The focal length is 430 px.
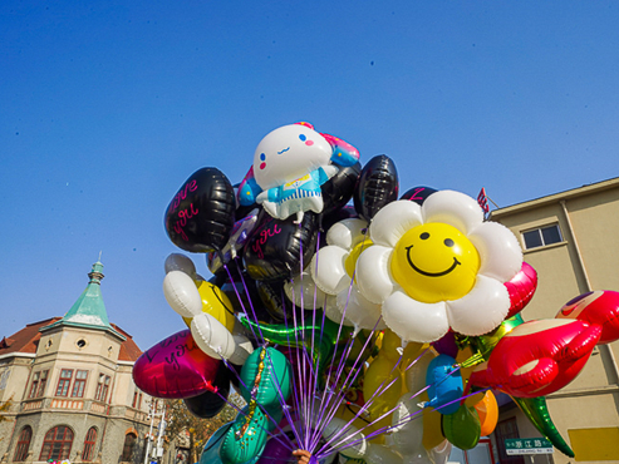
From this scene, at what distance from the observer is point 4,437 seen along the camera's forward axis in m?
23.8

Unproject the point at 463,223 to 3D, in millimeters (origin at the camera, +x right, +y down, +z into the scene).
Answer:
(1887, -99, 5189)

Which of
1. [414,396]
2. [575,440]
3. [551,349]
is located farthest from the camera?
[575,440]

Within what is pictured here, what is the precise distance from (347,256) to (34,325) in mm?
32424

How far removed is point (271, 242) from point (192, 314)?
1.41 meters

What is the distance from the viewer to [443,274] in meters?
4.75

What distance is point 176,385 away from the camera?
6.33m

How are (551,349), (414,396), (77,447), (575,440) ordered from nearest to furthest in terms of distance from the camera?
(551,349) < (414,396) < (575,440) < (77,447)

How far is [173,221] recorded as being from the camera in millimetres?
6327

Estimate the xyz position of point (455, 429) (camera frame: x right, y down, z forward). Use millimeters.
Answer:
(1752, 2376, 5128)

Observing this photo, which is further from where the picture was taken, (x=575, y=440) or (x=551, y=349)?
(x=575, y=440)

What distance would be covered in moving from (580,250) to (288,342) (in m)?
10.2

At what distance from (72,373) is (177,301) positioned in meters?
23.0

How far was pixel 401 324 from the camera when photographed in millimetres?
4773

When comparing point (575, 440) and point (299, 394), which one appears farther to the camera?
point (575, 440)

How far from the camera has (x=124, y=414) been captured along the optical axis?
26128mm

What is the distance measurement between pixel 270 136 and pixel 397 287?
9.59 feet

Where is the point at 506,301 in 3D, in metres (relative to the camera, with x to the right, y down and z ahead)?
(2.18, 0.77, 4.69)

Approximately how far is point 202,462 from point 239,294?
2.66 metres

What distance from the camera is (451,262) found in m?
4.76

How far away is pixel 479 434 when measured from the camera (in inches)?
204

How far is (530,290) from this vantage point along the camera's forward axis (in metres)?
5.24

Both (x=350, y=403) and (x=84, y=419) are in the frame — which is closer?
(x=350, y=403)
